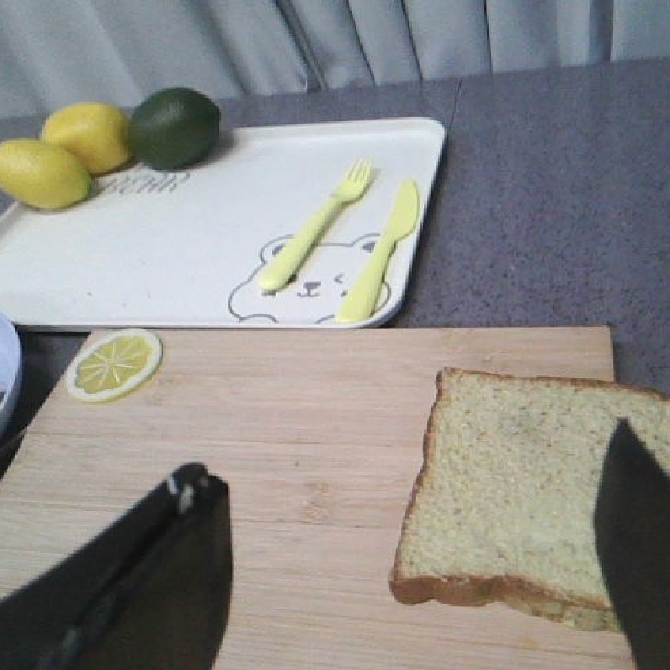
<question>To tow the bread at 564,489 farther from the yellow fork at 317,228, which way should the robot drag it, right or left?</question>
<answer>right</answer>
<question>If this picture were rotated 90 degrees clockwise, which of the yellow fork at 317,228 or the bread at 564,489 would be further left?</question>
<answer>the bread</answer>
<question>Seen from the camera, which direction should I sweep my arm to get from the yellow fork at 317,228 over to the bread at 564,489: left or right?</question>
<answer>right</answer>
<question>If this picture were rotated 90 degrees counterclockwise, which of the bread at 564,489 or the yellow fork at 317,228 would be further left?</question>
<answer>the yellow fork</answer>
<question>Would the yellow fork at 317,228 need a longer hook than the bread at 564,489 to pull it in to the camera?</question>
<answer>yes</answer>
